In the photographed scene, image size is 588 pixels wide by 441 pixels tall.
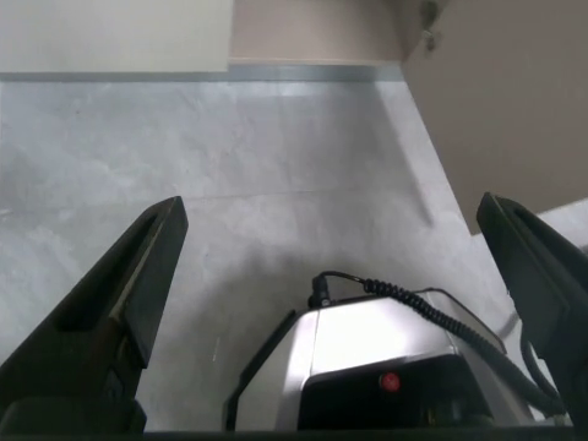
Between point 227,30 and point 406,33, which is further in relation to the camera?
point 406,33

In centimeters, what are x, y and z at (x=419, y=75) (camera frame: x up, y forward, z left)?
(30.1, 82.4, -26.1)

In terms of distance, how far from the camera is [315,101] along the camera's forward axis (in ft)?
3.077

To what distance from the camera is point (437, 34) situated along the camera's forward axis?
74.7cm

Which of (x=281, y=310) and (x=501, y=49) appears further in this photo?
(x=281, y=310)

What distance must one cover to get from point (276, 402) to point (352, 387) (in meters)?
0.107

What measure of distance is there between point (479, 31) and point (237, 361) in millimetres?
727

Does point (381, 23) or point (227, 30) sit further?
point (381, 23)

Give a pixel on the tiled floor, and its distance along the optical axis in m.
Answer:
(221, 159), 0.860 m

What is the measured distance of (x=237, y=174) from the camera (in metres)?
0.859

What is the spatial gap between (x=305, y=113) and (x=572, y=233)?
74.7 cm

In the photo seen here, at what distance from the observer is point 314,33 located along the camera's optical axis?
82.4cm

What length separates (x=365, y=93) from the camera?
973 mm

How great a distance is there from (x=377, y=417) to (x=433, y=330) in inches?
5.85

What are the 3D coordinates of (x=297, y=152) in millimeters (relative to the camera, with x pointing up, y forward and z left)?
(152, 900, -8)

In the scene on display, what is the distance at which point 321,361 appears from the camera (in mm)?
550

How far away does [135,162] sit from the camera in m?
0.820

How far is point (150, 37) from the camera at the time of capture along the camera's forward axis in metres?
0.670
